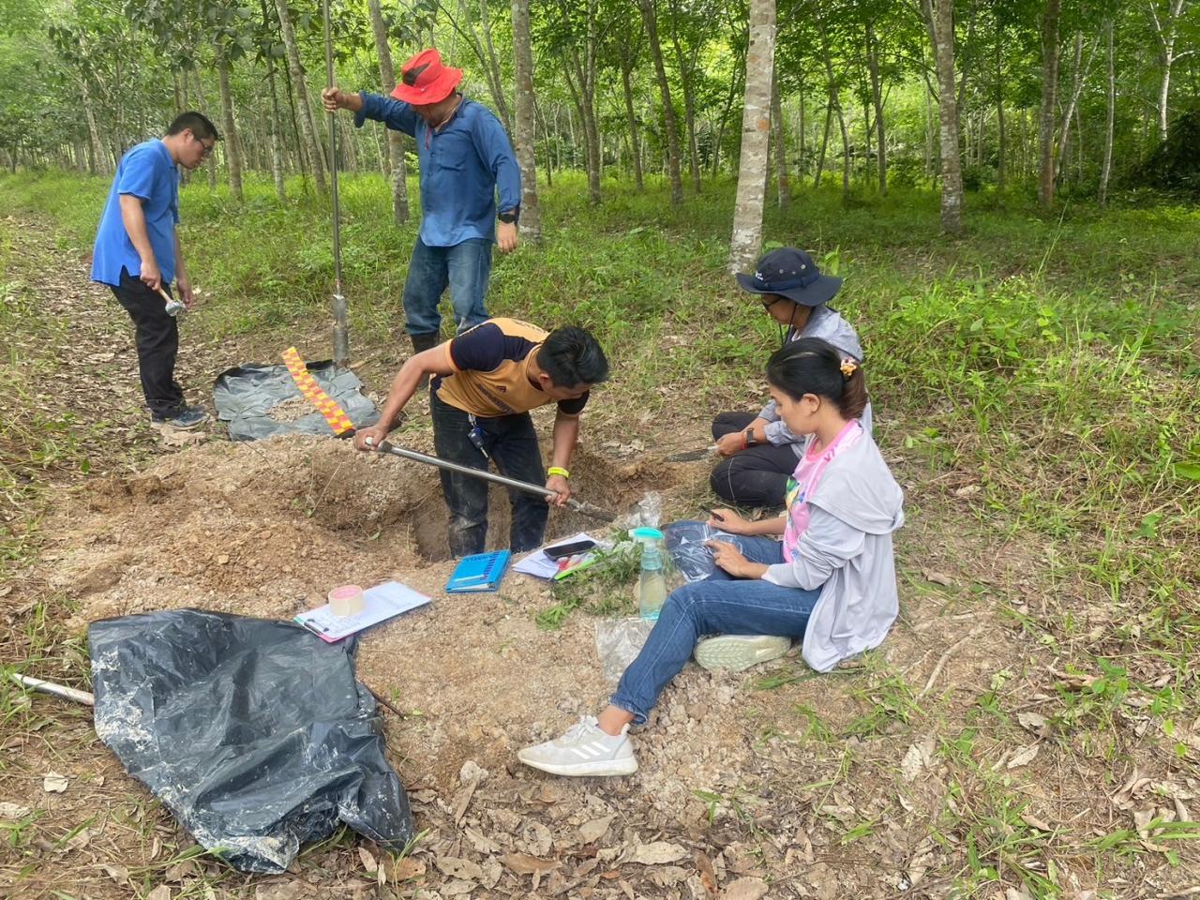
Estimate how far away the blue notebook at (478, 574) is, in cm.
332.8
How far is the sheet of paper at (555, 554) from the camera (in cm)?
335.9
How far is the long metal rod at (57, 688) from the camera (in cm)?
244.1
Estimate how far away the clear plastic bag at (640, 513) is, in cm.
381.8
